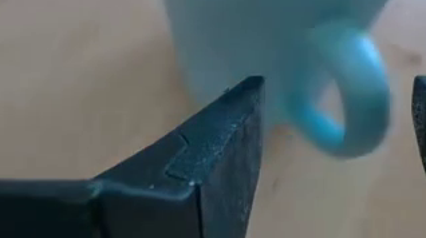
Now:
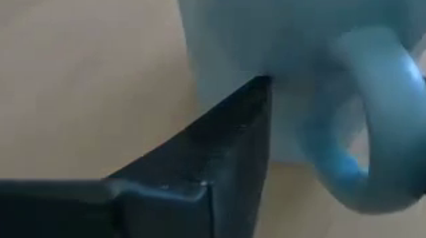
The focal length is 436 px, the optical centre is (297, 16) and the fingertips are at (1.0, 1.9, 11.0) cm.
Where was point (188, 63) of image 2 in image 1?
[173, 44]
